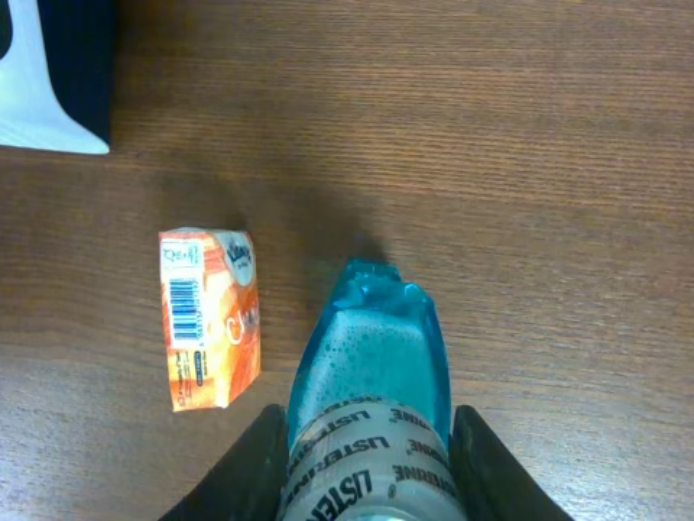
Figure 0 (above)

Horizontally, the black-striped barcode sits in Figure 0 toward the left.
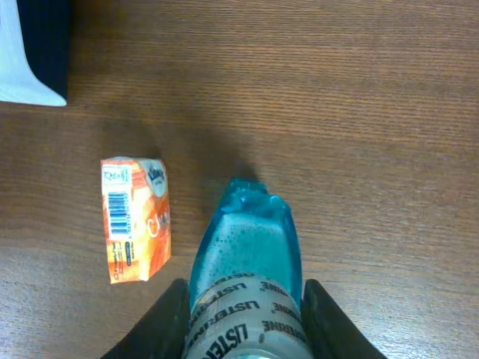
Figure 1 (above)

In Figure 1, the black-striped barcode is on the left.
